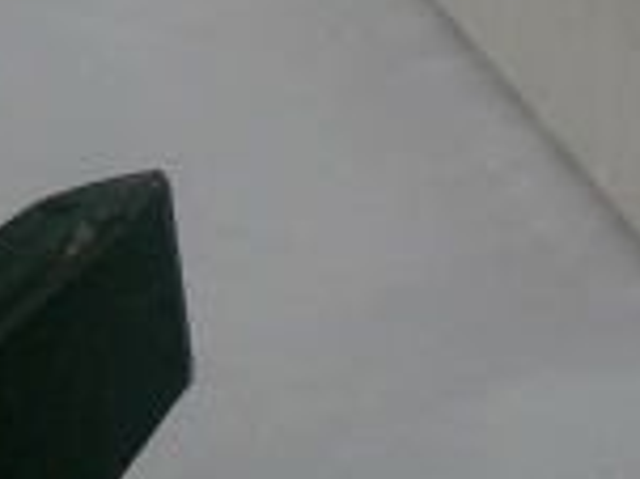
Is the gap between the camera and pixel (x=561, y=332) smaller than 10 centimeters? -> no
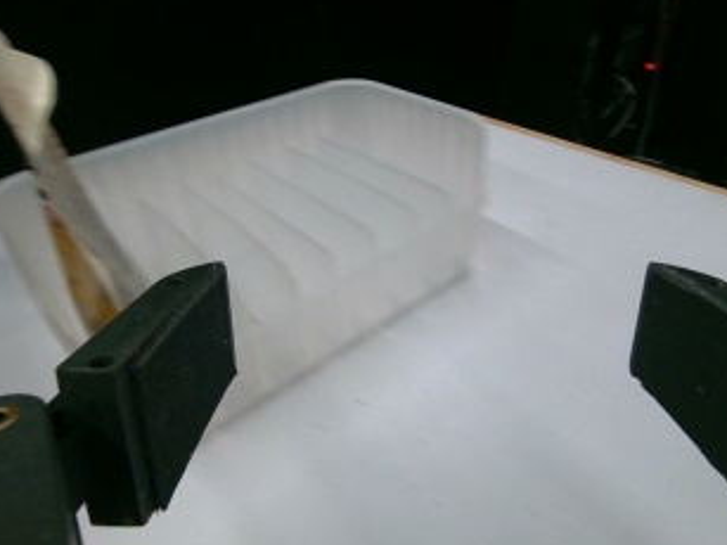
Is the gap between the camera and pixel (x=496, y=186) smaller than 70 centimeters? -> yes
